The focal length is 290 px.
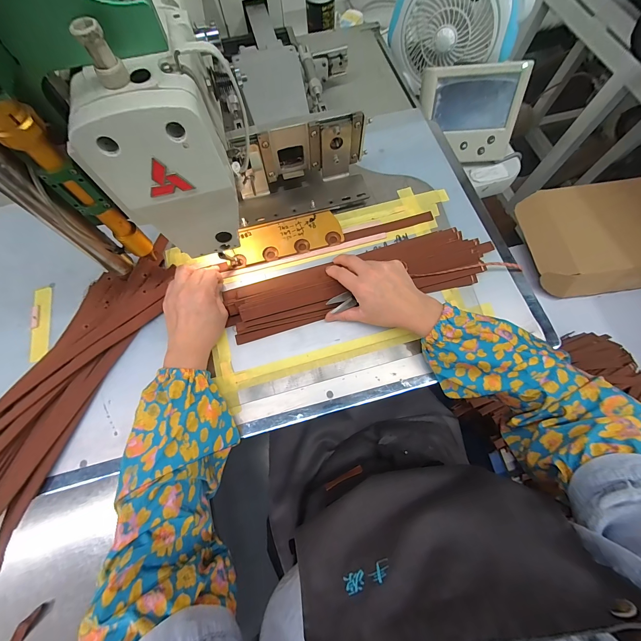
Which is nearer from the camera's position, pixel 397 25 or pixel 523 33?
pixel 397 25

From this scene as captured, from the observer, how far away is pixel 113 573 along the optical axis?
0.249 m

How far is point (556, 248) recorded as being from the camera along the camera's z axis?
738mm

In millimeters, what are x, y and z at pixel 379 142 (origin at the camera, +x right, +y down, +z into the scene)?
(107, -319, 525)

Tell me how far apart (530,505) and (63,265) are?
2.251ft

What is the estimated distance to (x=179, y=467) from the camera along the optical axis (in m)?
0.301

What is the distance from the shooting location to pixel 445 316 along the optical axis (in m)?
0.355

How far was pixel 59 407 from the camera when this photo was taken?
1.240ft

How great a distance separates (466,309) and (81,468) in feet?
1.814

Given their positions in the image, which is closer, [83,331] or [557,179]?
[83,331]

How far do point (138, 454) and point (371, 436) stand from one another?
0.434m

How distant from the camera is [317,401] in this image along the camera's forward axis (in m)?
0.383

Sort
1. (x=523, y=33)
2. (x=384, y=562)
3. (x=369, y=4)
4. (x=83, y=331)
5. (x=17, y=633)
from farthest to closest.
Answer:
(x=523, y=33), (x=369, y=4), (x=17, y=633), (x=83, y=331), (x=384, y=562)

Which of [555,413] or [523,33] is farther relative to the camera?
[523,33]

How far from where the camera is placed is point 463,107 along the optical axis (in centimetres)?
59.2

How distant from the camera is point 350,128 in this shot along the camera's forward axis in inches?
16.14

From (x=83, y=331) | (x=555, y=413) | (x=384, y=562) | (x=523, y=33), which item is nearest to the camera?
(x=384, y=562)

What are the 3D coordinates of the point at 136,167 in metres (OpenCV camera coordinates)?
(-0.145, -0.120, 0.230)

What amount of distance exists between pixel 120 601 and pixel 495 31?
3.207 ft

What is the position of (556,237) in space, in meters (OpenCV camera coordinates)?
(0.606, -0.212, 0.749)

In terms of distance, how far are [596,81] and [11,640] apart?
7.141 ft

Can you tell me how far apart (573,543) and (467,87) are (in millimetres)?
726

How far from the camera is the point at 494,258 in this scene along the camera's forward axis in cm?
45.6
